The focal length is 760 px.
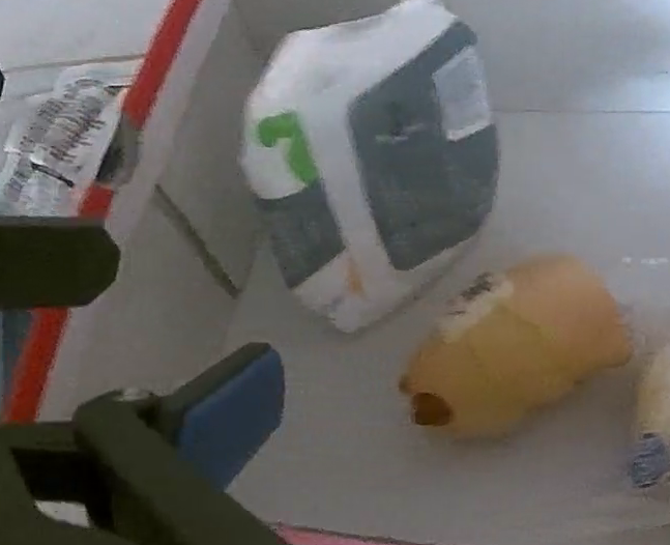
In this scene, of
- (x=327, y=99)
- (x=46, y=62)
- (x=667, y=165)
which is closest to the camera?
(x=327, y=99)

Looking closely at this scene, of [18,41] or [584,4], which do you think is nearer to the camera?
[584,4]

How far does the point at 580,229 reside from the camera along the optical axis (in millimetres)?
285

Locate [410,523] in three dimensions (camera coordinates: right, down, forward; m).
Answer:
(0.023, 0.084, 0.257)

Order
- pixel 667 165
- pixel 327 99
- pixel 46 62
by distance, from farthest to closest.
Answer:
1. pixel 46 62
2. pixel 667 165
3. pixel 327 99

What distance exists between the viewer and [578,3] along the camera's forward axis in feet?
0.837

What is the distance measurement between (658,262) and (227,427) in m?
0.206

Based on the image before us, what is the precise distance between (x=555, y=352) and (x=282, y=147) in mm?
105

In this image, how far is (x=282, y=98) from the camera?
0.702ft

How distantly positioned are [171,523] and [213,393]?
40 mm

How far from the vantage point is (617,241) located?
10.99 inches

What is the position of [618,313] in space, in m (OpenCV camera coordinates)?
(0.091, 0.014, 0.245)

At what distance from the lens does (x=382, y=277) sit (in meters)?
0.281

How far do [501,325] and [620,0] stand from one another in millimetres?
120

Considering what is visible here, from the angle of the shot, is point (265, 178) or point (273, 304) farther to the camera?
point (273, 304)

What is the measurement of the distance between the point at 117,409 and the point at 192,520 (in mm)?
28

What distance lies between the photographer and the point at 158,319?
0.269 meters

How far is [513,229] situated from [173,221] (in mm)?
126

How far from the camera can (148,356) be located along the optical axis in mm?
263

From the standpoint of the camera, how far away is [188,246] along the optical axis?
285 millimetres

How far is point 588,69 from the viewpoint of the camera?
0.924 ft

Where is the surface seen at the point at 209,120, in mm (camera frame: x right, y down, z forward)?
(-48, -55, 290)
